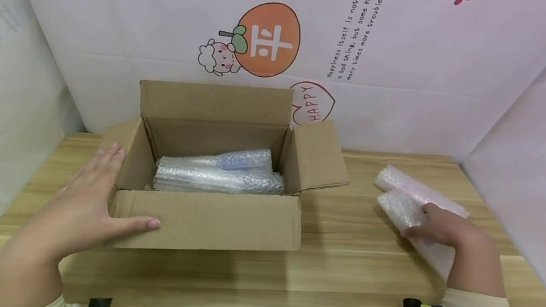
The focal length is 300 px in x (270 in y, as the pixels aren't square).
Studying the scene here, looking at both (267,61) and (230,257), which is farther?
(267,61)

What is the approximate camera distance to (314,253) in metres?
0.56

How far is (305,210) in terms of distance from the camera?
0.64 m

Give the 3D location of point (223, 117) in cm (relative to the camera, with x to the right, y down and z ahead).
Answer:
(-8.7, -7.2, 51.8)

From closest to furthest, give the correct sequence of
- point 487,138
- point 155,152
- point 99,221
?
point 99,221, point 155,152, point 487,138

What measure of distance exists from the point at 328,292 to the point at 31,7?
0.76 meters

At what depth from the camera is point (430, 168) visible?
83.7 centimetres

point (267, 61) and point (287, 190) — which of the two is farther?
point (267, 61)

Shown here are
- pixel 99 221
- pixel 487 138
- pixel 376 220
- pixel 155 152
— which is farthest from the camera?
pixel 487 138

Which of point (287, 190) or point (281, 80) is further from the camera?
point (281, 80)

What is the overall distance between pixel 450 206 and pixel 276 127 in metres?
0.42

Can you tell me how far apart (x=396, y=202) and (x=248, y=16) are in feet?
1.62

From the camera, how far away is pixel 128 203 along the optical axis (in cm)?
40.5

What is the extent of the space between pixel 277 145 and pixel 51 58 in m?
0.50

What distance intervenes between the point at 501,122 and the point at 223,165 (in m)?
0.67

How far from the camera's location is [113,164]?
411 mm

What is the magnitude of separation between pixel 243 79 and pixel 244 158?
19.1cm

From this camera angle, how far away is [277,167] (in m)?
0.62

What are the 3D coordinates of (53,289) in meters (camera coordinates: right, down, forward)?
(-0.236, 0.163, 0.322)

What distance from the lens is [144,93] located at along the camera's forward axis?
1.582 ft

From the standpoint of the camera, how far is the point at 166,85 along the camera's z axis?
48.0 cm

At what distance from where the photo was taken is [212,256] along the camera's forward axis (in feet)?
1.75

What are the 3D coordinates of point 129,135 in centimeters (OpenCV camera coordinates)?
(-23.3, -3.3, 47.3)
